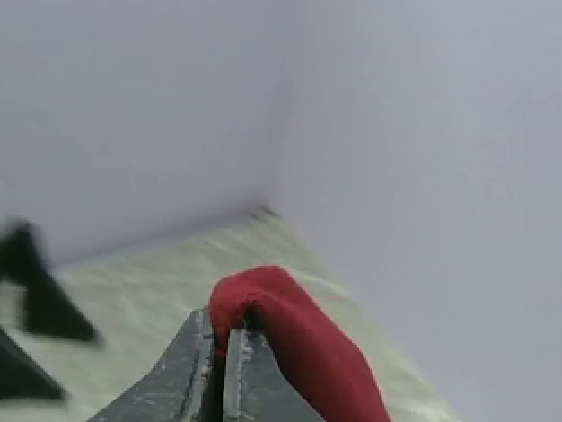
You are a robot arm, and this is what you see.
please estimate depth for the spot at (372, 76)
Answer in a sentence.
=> That's 91.3 cm.
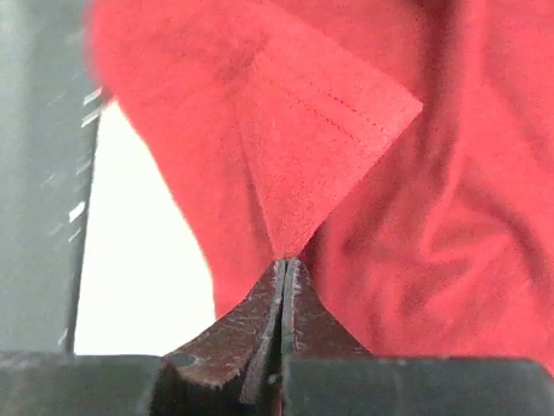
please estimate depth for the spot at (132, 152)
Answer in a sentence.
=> That's 25.6 cm.
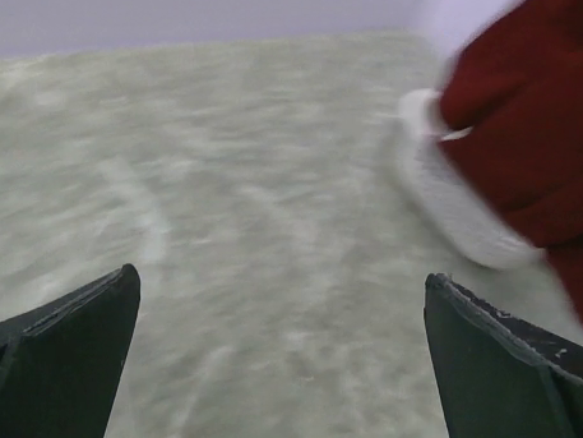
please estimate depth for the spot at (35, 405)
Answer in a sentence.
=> That's 9.3 cm.
